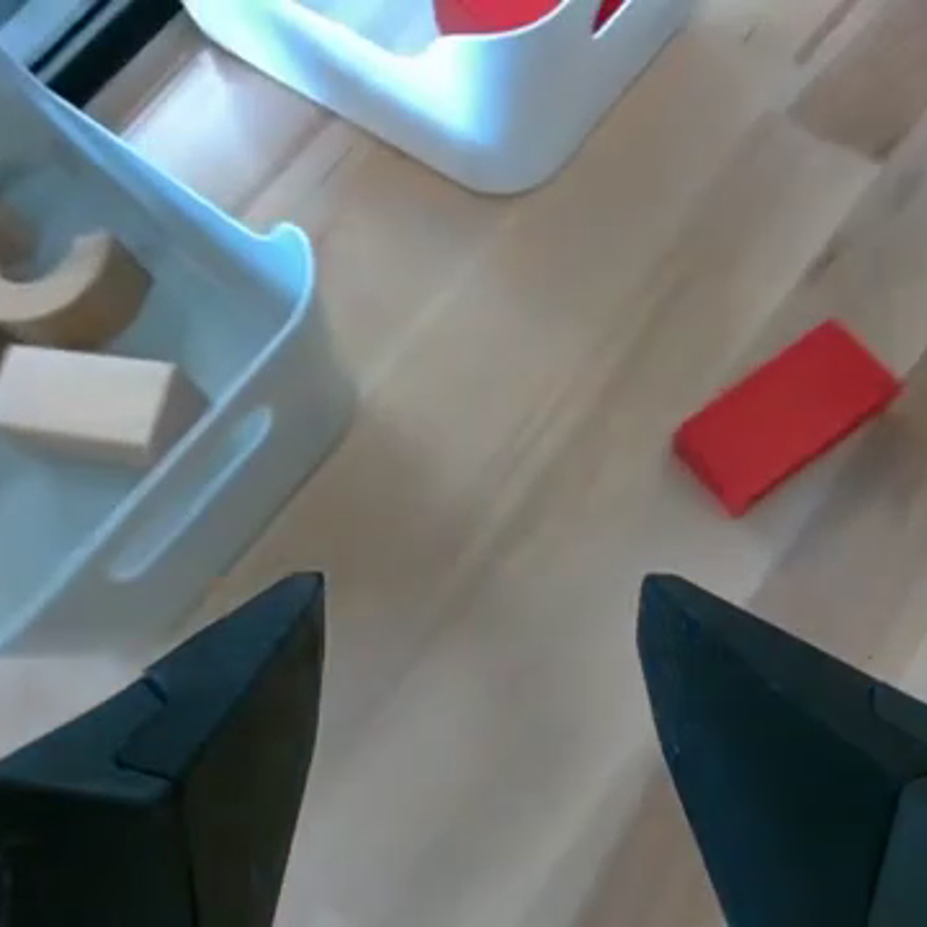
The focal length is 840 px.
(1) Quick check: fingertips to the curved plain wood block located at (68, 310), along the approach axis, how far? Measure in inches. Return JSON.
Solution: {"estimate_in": 7.4}
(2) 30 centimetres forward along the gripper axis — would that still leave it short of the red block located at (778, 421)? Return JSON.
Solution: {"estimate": false}
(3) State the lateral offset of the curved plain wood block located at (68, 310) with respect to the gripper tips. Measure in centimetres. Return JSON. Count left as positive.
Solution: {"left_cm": 13.1}
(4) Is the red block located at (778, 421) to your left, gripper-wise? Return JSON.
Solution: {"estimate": false}
